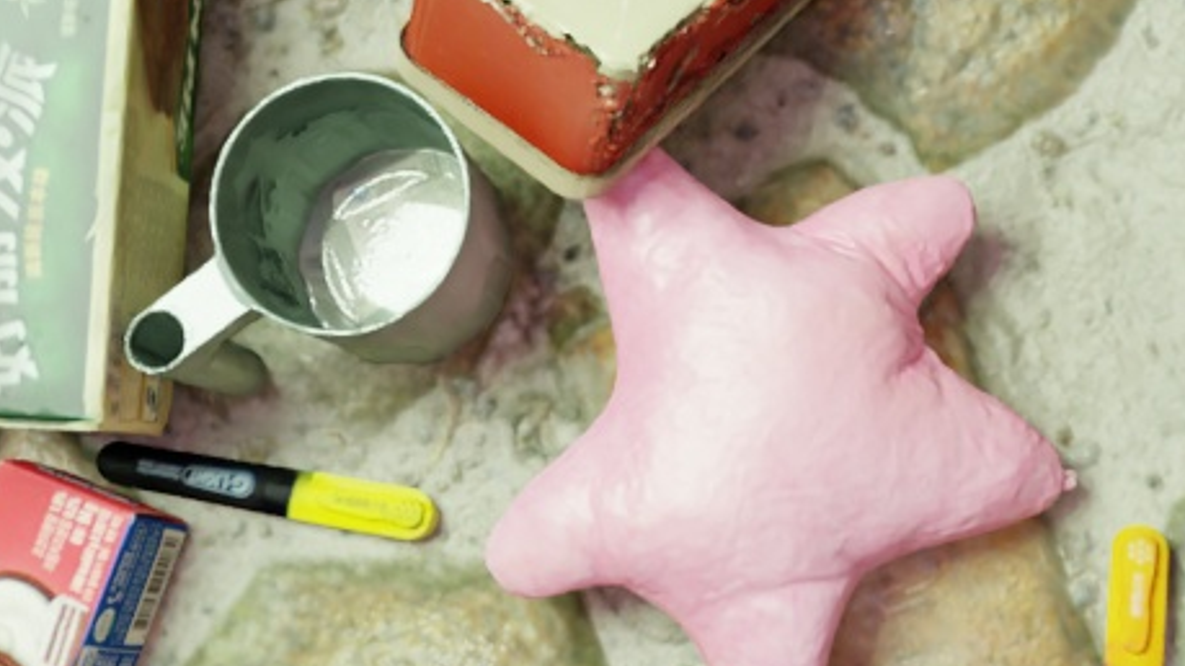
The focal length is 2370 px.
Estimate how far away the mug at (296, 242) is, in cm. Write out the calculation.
Edge pixels: (135, 315), (498, 315)
Physical size across the line of sight ~ 12.0 cm
Apparent size = 498 - 135 = 363 px
Depth = focal length * physical size / apparent size = 2370 * 12.0 / 363 = 78.3 cm
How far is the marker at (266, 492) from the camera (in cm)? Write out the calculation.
Edge pixels: (95, 462), (440, 520)
Physical size across the line of sight ~ 12.1 cm
Apparent size = sqrt((440 - 95)**2 + (520 - 462)**2) = 350 px
Depth = focal length * physical size / apparent size = 2370 * 12.1 / 350 = 81.9 cm
